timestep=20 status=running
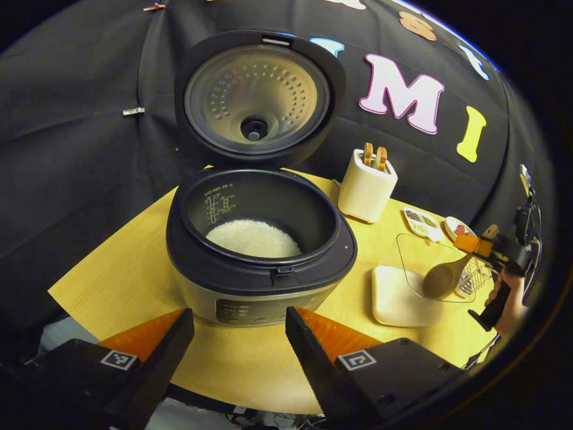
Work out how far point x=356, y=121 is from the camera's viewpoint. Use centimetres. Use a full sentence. From the viewpoint of this photo, point x=356, y=121 is 67.8 cm away.
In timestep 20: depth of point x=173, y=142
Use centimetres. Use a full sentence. The scene depth at point x=173, y=142 is 76.9 cm.
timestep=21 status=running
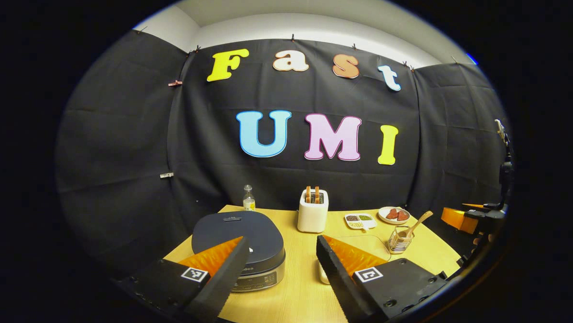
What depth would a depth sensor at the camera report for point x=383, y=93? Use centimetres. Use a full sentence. The estimated depth of point x=383, y=93 from the camera is 79.2 cm.
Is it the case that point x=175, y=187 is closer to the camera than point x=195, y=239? nope
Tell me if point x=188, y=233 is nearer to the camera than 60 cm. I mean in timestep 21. nope
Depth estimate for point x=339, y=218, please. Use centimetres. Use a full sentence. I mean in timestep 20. The depth of point x=339, y=218 is 26.5 cm.
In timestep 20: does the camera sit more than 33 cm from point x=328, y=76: nope
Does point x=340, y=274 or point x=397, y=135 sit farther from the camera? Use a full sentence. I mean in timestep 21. Of point x=340, y=274 and point x=397, y=135, the one with the larger depth is point x=397, y=135.
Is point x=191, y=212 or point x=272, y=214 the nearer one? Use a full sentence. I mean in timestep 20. Out of point x=191, y=212 and point x=272, y=214, closest to the camera is point x=191, y=212.
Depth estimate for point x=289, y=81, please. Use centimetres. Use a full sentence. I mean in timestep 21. In camera coordinates, point x=289, y=81 has a depth of 84.2 cm.
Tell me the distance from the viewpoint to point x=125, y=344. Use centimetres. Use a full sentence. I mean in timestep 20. Point x=125, y=344 appears at a camera distance of 6.4 cm.
